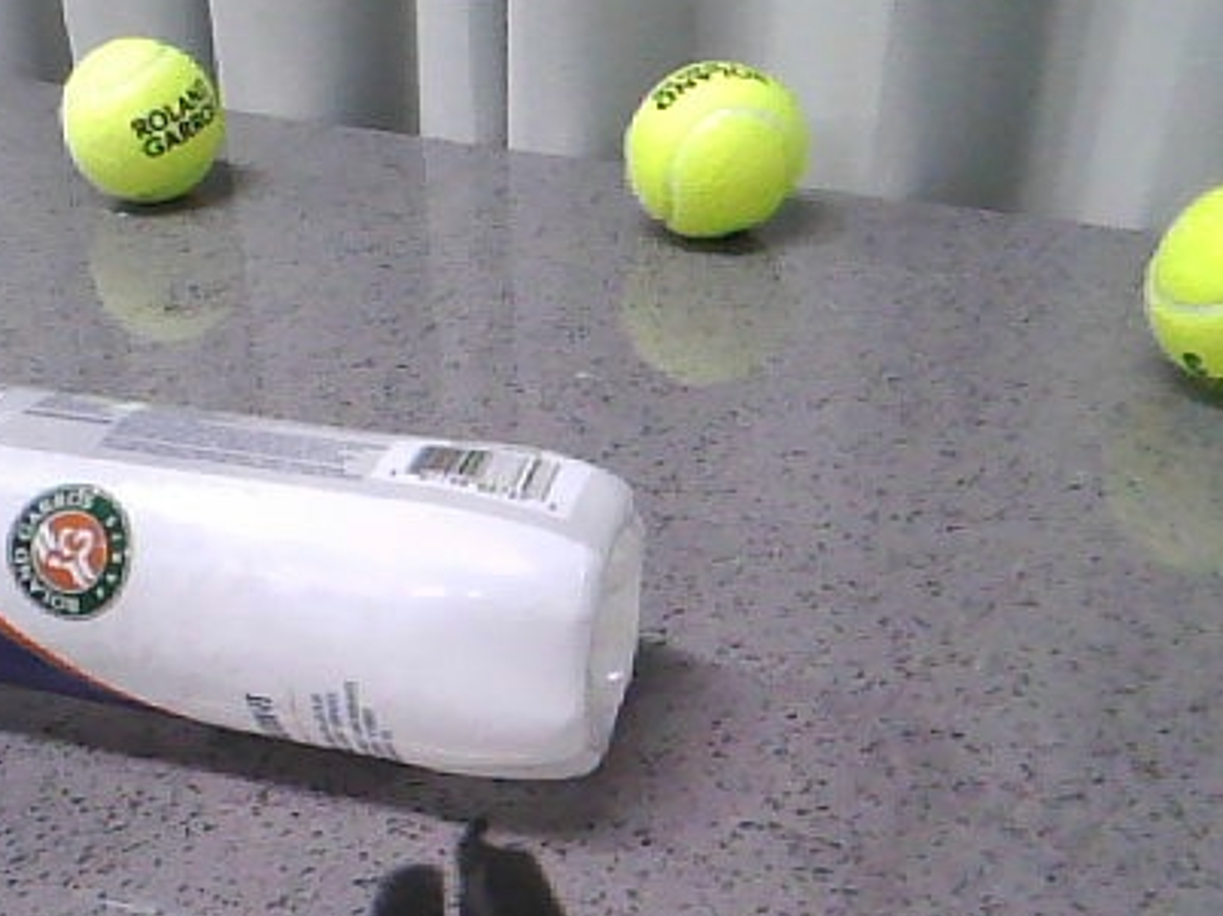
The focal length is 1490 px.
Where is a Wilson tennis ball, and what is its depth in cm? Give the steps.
Location: (719, 138)
Opposite edges: (625, 149), (807, 149)
Span in the image = 807 - 625 = 182 px
Actual span ≈ 7.0 cm
Depth = focal length × actual span / span in the image = 1490 × 7.0 / 182 = 57.3 cm
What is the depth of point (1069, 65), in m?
0.61
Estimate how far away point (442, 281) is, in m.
0.58
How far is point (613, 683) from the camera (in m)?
0.33
